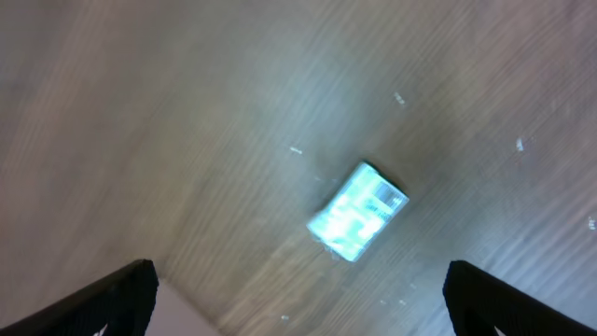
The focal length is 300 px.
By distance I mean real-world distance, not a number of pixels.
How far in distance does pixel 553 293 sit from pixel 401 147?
19.9 centimetres

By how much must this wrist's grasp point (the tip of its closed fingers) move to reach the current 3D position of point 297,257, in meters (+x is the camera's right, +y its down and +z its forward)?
(0.002, 0.064, 0.236)

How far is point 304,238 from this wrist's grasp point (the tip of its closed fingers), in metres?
0.235

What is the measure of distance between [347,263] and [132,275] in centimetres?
26.7

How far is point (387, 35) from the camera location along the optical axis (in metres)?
0.285

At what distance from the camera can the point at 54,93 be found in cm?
36.8

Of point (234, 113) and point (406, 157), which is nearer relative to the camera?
point (406, 157)

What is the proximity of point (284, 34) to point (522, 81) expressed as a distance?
0.226 meters

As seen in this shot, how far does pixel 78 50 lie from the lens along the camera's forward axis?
1.160ft

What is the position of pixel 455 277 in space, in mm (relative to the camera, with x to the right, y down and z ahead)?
(48, 33, 90)

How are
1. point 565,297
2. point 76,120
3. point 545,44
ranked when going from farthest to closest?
point 76,120 > point 565,297 > point 545,44

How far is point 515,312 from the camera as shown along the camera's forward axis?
6.5 centimetres

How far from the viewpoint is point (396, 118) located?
0.293m

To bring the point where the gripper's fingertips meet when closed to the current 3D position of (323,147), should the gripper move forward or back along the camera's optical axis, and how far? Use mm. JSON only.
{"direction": "forward", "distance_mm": 215}

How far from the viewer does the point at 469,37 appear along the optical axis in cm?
27.2

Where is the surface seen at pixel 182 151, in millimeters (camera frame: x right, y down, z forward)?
(-128, -17, 341)

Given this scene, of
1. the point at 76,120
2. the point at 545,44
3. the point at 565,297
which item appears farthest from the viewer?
the point at 76,120

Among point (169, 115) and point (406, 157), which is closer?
point (406, 157)

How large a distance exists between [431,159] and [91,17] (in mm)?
406

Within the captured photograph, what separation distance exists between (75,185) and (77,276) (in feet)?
0.403

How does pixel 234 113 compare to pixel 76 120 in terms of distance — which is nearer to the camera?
pixel 234 113

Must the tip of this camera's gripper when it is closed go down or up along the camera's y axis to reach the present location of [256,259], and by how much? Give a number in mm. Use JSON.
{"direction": "down", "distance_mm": 69}

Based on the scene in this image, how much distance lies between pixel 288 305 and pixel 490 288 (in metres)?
0.301

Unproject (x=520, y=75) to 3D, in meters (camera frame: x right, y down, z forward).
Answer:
(0.201, -0.082, 0.268)

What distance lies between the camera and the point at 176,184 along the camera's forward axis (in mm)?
348

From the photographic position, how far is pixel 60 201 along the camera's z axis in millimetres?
383

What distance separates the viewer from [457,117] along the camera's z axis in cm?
28.2
